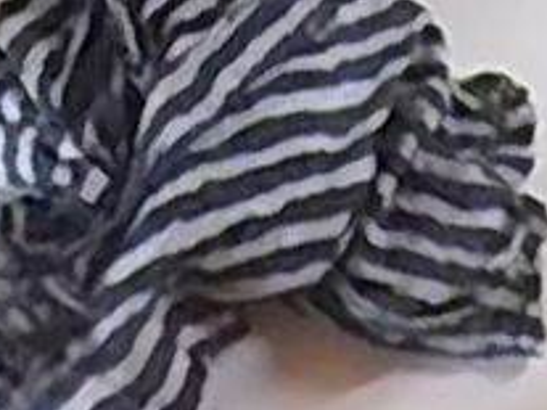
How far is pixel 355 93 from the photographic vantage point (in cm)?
48.2

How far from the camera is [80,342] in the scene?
0.45 m

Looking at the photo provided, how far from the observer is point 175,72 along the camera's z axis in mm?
471

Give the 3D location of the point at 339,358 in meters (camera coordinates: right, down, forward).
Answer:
(0.017, 0.041, 0.476)

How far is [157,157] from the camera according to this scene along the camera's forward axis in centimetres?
45.4

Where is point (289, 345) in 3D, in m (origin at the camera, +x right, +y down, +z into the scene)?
(0.004, 0.037, 0.477)

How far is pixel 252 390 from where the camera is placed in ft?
1.55

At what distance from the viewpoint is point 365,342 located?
1.564 ft

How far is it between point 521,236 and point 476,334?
0.095 feet

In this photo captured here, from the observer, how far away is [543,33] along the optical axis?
1.726 ft

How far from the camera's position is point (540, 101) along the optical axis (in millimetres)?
514

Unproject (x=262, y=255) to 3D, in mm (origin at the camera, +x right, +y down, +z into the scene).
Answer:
(-3, 13, 455)

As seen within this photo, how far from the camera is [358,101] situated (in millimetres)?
481

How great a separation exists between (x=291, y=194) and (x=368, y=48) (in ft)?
0.19
